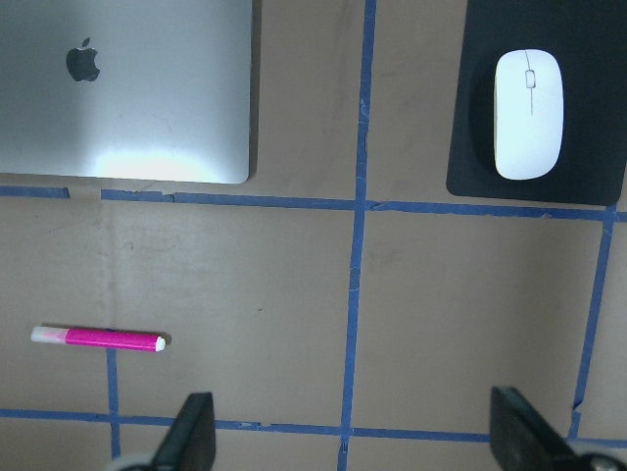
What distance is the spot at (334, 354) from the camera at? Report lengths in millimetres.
The camera is 465 mm from the spot at (334, 354).
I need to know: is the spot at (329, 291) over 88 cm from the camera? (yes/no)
no
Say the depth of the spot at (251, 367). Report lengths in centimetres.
The depth is 46.9 cm.
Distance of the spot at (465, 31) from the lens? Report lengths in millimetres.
Its depth is about 404 mm.
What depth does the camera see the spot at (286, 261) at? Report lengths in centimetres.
44.7 cm or so.
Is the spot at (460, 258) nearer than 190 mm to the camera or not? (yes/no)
no
